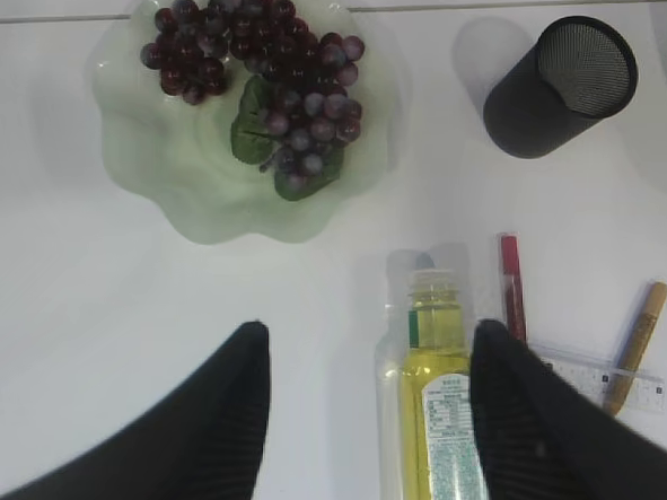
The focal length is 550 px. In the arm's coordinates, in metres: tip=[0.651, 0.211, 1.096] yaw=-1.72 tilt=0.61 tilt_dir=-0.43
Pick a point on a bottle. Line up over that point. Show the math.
Bottle: pixel (442, 471)
Spot straight below the gripper: (285, 340)
Offset right in the image ~ 0.106 m
Offset up in the image ~ -0.084 m
Image right, in the arm's axes = (cos(yaw), sin(yaw)) = (cos(-1.72), sin(-1.72)) = (-0.149, -0.989)
Image up, in the arm's axes = (-sin(yaw), cos(yaw)) = (0.989, -0.149)
Move = offset right * image right + offset up * image up = 0.106 * (-0.149, -0.989) + (-0.084) * (0.989, -0.149) = (-0.099, -0.092) m
Target = tip + move = (0.651, 0.211) + (-0.099, -0.092) = (0.552, 0.119) m
Length of the move = sqrt((-0.099)**2 + (-0.092)**2) = 0.135 m
Lined up before moving (within 0.02 m)? 0.135 >= 0.02, so no
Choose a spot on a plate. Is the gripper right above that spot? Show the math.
Plate: pixel (166, 147)
Spot straight below the gripper: (285, 340)
Offset right in the image ~ -0.099 m
Offset up in the image ~ 0.149 m
Image right, in the arm's axes = (cos(yaw), sin(yaw)) = (cos(-1.72), sin(-1.72)) = (-0.149, -0.989)
Image up, in the arm's axes = (-sin(yaw), cos(yaw)) = (0.989, -0.149)
Move = offset right * image right + offset up * image up = -0.099 * (-0.149, -0.989) + 0.149 * (0.989, -0.149) = (0.162, 0.076) m
Target = tip + move = (0.651, 0.211) + (0.162, 0.076) = (0.813, 0.287) m
Length of the move = sqrt(0.162**2 + 0.076**2) = 0.179 m
Lined up (within 0.02 m)? 0.179 >= 0.02, so no
